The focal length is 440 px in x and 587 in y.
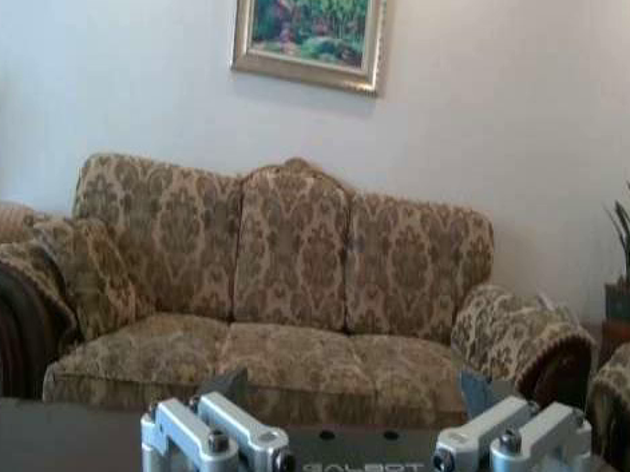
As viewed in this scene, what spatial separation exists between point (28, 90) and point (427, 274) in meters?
2.117

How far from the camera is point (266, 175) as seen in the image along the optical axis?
7.093 ft

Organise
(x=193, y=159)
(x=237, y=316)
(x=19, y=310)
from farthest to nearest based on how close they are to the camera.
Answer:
(x=193, y=159), (x=237, y=316), (x=19, y=310)

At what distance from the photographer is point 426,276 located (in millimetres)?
2137

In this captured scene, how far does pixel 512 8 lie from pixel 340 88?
106.3cm

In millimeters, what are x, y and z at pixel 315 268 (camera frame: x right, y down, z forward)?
(3, 114, 2109)

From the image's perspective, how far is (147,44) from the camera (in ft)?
7.438

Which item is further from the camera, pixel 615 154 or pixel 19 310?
pixel 615 154

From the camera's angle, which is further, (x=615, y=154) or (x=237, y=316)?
(x=615, y=154)

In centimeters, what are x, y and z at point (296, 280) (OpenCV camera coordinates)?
(-8.7, 15.6, 208.7)

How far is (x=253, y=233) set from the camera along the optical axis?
2.096 meters

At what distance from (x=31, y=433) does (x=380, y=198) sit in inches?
64.23

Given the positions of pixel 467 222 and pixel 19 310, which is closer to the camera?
pixel 19 310

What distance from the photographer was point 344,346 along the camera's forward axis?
1871mm

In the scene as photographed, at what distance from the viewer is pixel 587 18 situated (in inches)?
98.68

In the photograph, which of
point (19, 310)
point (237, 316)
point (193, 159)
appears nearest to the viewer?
point (19, 310)

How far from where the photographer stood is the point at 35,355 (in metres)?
1.433

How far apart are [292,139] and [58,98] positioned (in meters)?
1.198

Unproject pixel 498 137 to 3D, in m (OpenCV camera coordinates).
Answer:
(1.066, -0.433, 2.496)

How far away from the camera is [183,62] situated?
2292 mm

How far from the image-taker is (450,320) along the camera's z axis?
7.027 feet

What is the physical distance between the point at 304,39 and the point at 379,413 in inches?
60.50

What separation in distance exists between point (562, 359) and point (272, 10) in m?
1.841
